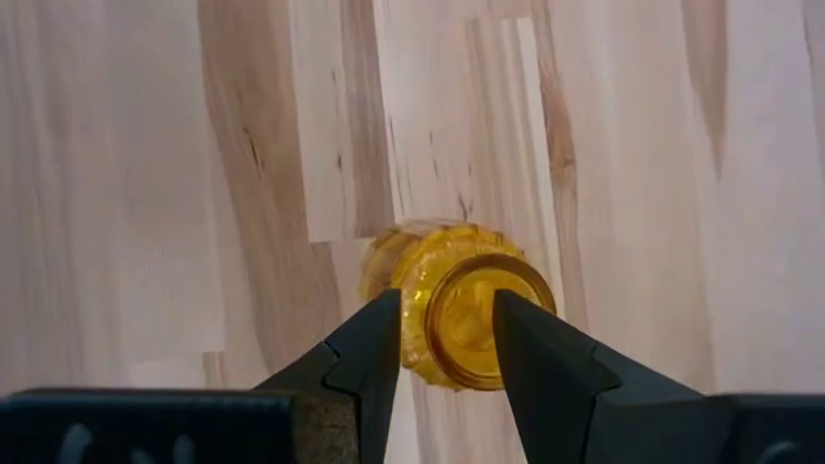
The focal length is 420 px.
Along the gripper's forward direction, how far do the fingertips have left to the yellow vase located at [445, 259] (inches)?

0.3 in.

